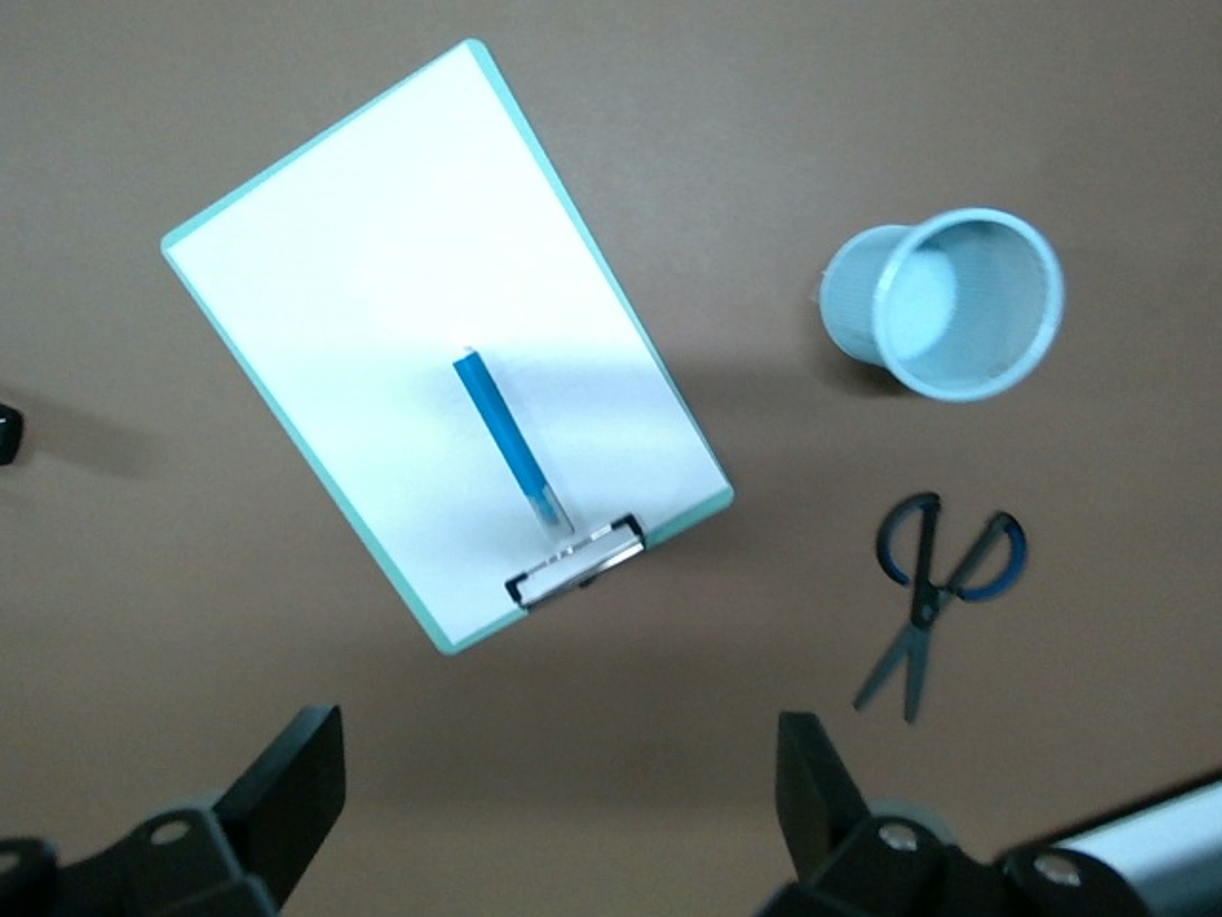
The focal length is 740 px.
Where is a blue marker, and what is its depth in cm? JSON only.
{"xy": [472, 373], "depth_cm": 43.3}
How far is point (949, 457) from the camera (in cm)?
46.8
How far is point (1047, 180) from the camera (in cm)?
42.9
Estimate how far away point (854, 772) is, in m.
0.521
